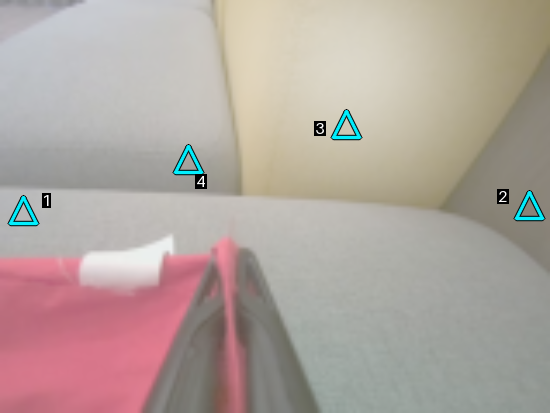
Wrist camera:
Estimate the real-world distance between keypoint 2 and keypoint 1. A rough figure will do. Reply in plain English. The distance separating keypoint 2 and keypoint 1 is roughly 22 inches.
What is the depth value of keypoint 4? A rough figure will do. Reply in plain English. Keypoint 4 lies at roughly 17 inches from the camera.
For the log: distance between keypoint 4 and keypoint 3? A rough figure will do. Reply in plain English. The estimated distance from keypoint 3 to keypoint 4 is 9 inches.
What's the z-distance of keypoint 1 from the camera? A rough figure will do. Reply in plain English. The estimated depth of keypoint 1 from the camera is 9 inches.
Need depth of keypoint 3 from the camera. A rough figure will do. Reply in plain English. Seen from the camera, keypoint 3 lies at a depth of 15 inches.
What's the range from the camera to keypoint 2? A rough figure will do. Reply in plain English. The depth at keypoint 2 is 16 inches.
